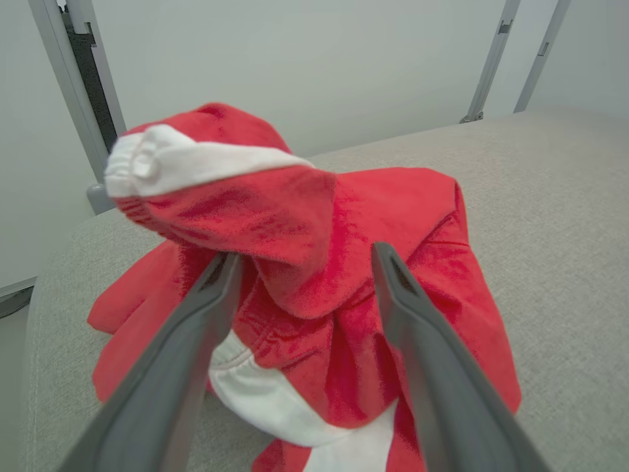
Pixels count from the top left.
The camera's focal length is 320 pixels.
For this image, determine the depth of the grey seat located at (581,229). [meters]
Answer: I'd say 0.329 meters.
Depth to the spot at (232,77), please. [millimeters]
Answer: It's 597 millimeters away.
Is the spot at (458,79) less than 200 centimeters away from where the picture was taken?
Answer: Yes.
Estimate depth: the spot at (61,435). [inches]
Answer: The camera is 7.2 inches from the spot at (61,435).
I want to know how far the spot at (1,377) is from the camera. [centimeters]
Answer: I'd estimate 52.7 centimeters.
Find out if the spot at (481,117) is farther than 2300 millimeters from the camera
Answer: No.
